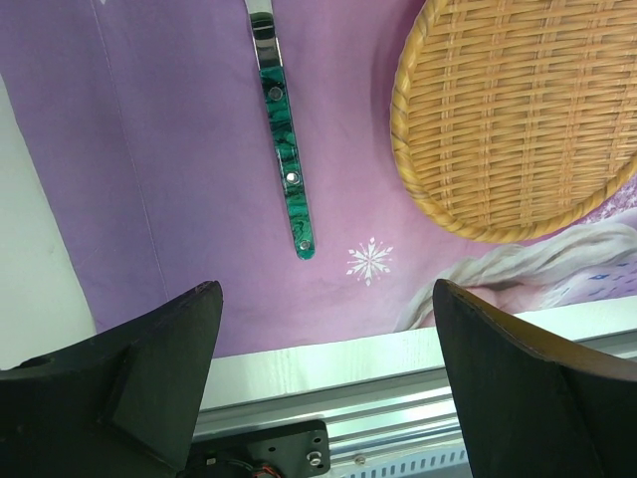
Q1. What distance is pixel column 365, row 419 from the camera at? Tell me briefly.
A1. About 13.9 inches from the camera.

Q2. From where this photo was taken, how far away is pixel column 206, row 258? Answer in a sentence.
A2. It's 9.4 inches away.

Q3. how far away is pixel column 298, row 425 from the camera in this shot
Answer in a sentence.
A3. I'd say 13.4 inches.

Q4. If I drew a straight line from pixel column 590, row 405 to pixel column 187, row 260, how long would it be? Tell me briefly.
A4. Close to 8.6 inches.

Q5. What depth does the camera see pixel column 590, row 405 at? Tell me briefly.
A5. Depth: 2.3 inches.

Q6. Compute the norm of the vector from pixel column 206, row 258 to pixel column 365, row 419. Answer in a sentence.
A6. It's about 8.7 inches.

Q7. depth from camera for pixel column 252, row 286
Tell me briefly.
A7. About 10.1 inches from the camera.

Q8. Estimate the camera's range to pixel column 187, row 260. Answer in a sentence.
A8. The camera is 9.4 inches from pixel column 187, row 260.

